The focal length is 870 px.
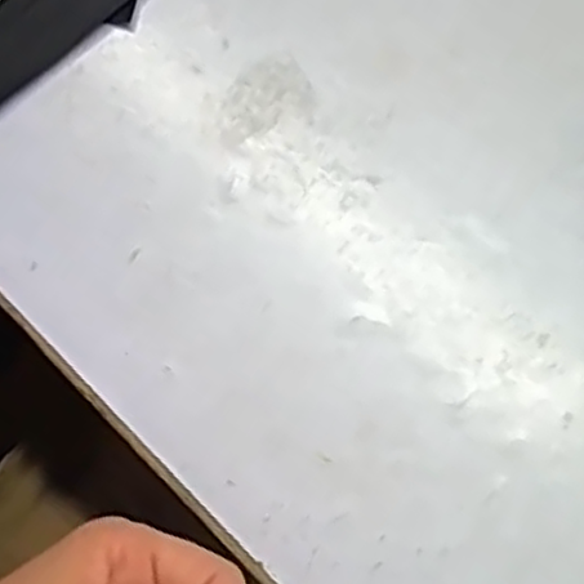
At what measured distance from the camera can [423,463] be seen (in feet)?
1.197

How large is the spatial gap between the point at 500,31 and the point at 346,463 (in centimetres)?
21.8

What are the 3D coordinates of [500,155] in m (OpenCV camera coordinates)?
(0.096, -0.063, 0.400)

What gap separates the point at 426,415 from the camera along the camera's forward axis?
1.214ft

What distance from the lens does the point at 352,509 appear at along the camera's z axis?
36.1 cm

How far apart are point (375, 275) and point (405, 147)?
0.206 ft

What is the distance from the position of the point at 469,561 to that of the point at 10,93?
0.290 m

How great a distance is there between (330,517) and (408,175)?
0.154m

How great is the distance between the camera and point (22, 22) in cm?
41.5

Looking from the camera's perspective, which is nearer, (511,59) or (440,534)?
(440,534)

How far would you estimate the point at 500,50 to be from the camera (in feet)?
1.361

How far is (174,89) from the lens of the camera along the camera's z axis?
1.334ft

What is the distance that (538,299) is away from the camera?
1.253ft

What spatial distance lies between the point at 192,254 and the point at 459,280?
0.119 meters

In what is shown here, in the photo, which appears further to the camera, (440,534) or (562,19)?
(562,19)

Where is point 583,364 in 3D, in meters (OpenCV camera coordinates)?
(0.125, 0.031, 0.374)

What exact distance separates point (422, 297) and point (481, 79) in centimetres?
11.1

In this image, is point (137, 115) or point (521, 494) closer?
point (521, 494)

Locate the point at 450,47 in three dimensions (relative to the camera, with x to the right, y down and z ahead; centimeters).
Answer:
(7.6, -11.7, 41.5)

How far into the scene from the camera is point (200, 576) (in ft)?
0.922

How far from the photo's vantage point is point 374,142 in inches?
15.77
